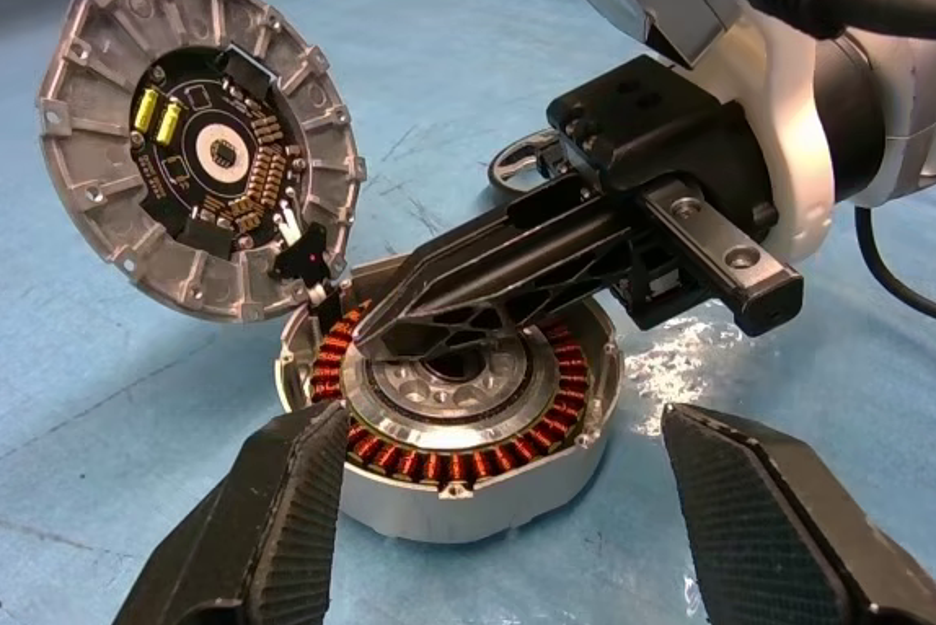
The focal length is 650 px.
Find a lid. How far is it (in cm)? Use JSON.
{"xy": [209, 170], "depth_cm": 17.0}
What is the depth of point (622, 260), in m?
0.16
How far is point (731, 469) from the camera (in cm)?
8.5
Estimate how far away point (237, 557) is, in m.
0.07
